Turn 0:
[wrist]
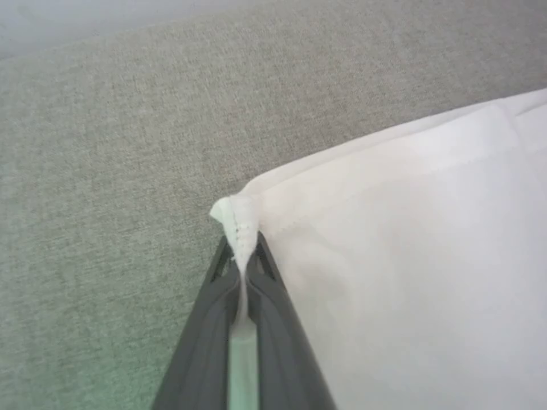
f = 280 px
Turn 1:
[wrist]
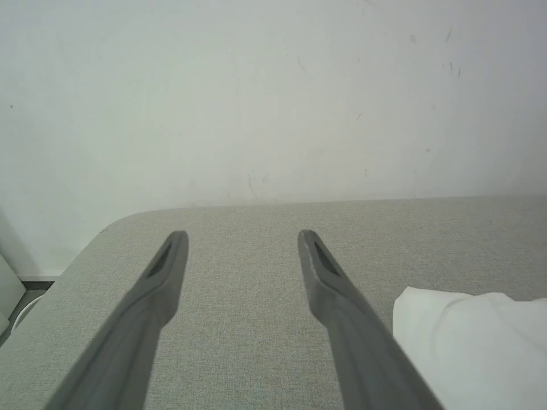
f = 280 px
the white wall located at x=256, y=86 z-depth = 21.2 in
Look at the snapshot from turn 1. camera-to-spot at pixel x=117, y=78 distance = 20.7 in
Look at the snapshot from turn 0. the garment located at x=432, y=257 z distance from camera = 4.5 in
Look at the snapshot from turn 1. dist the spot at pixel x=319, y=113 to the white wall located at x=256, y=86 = 5.4 in
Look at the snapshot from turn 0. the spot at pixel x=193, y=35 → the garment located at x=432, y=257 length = 6.1 in
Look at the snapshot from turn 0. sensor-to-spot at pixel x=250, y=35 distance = 5.8 in
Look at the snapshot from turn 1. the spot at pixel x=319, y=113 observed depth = 22.3 in
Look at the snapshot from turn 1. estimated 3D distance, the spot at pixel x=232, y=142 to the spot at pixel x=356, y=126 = 10.3 in
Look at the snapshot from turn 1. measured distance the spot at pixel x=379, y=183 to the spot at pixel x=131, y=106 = 22.5 in
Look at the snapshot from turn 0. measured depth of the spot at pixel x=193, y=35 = 5.6 in
